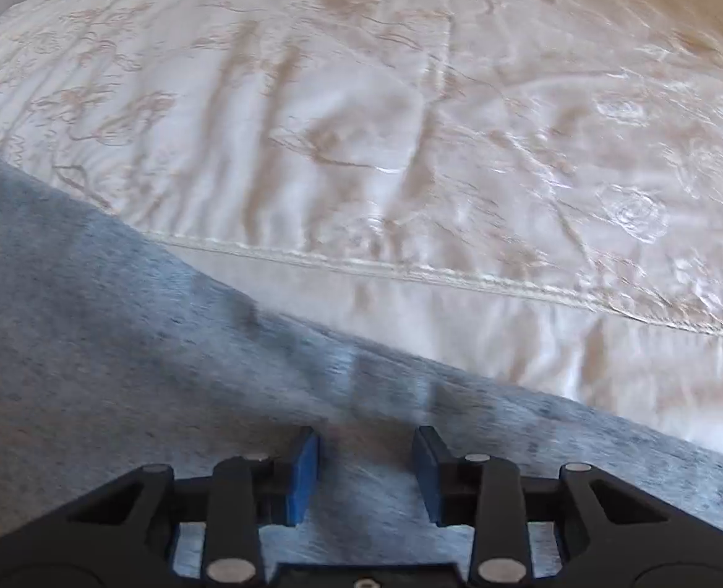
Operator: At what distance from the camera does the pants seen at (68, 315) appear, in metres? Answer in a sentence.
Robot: The pants seen at (68, 315) lies at roughly 0.177 metres from the camera.
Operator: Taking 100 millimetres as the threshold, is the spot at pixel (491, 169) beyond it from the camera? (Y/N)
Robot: Y.
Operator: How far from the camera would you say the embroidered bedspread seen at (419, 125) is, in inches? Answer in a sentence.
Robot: The embroidered bedspread seen at (419, 125) is at a depth of 10.5 inches.
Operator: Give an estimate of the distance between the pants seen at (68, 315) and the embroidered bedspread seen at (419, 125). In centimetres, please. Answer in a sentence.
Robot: A straight line from the pants seen at (68, 315) to the embroidered bedspread seen at (419, 125) would be 21.8 centimetres long.
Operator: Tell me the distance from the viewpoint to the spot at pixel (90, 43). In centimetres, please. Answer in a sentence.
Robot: The range from the camera to the spot at pixel (90, 43) is 35.3 centimetres.
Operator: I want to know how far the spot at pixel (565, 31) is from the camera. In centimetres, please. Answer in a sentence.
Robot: Relative to the camera, the spot at pixel (565, 31) sits at a depth of 35.7 centimetres.
